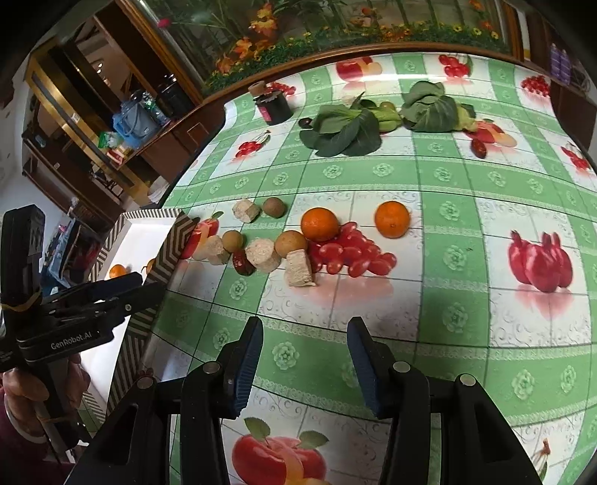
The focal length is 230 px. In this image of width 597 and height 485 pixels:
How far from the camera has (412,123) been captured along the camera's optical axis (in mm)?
233

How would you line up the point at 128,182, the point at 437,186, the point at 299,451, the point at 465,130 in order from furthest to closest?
the point at 128,182, the point at 465,130, the point at 437,186, the point at 299,451

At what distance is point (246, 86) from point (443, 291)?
4.289ft

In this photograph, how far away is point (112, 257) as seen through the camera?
1.152 ft

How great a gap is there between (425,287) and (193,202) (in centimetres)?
36.0

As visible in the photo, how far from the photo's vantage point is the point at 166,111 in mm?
1006

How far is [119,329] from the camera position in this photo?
0.262 metres

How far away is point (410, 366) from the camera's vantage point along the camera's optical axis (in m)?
0.073

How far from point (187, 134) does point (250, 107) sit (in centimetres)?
99.4

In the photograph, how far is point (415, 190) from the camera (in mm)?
199

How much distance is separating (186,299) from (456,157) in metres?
0.357

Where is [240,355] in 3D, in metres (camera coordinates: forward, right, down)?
(0.085, -0.024, 0.037)

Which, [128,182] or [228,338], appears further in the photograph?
[128,182]

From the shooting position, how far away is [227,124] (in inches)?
19.39

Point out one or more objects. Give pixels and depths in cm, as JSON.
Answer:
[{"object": "red date", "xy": [243, 262], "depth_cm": 21.3}, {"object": "dark jar", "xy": [272, 106], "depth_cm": 34.5}]

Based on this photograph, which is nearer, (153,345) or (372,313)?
(372,313)

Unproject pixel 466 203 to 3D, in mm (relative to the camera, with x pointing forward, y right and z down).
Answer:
(171, 158, -59)

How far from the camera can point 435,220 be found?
0.582ft
